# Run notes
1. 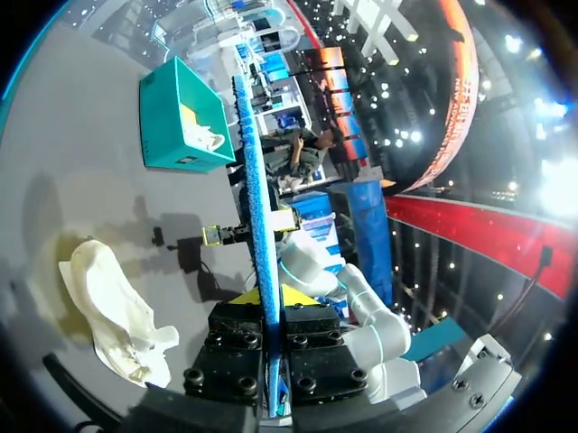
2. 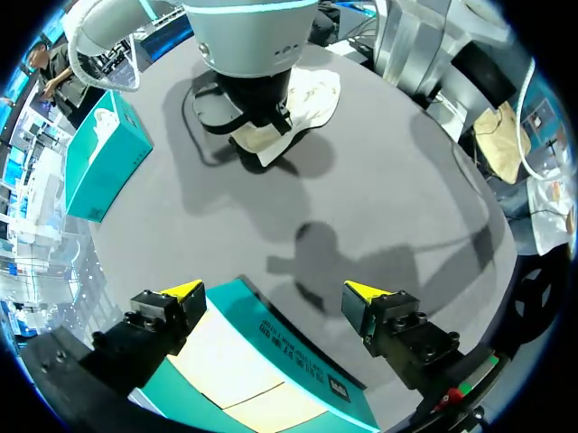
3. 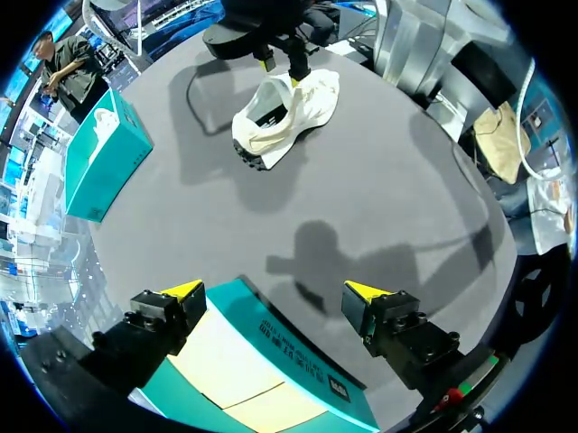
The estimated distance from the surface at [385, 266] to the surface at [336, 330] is 14 centimeters.
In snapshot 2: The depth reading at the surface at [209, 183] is 37 centimeters.
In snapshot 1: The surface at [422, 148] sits 368 centimeters from the camera.
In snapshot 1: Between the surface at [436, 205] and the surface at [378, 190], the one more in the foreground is the surface at [378, 190].
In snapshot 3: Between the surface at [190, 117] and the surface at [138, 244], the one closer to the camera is the surface at [138, 244].
